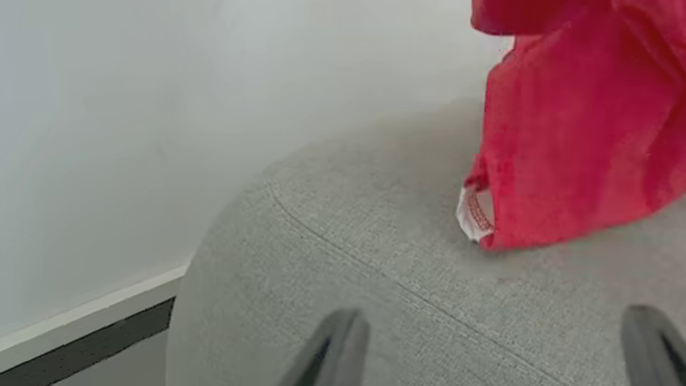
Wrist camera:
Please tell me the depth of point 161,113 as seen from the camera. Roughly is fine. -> Roughly 0.62 m.
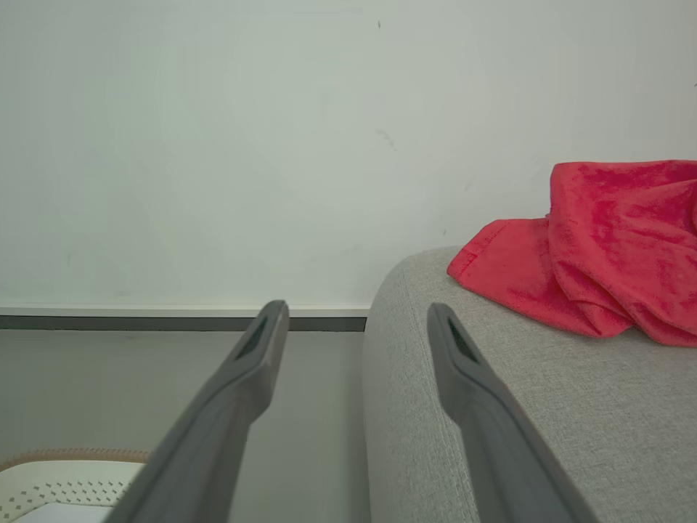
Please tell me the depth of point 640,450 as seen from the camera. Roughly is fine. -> Roughly 0.19 m.
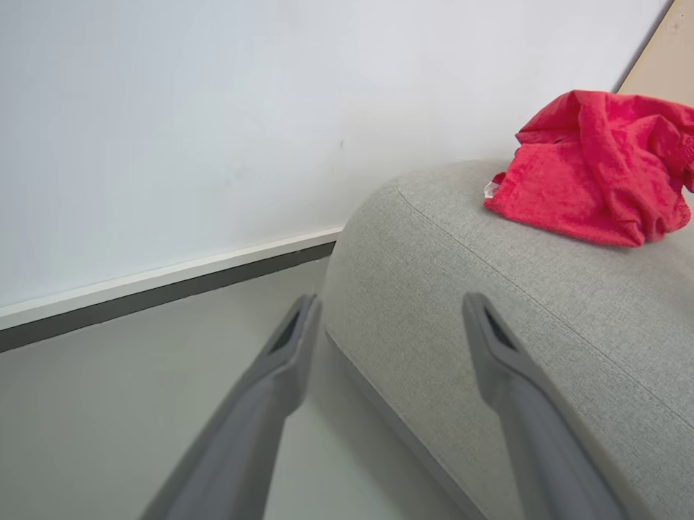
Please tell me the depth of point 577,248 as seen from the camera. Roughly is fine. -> Roughly 0.33 m.
